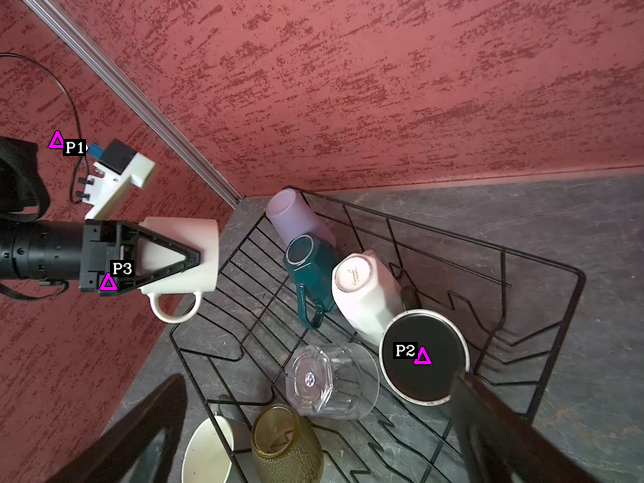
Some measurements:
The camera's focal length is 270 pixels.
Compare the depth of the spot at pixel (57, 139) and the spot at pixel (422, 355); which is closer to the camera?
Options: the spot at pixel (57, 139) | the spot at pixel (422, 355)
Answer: the spot at pixel (422, 355)
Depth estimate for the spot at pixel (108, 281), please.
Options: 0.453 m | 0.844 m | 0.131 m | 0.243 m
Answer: 0.243 m
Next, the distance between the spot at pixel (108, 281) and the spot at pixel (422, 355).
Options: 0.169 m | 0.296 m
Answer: 0.296 m
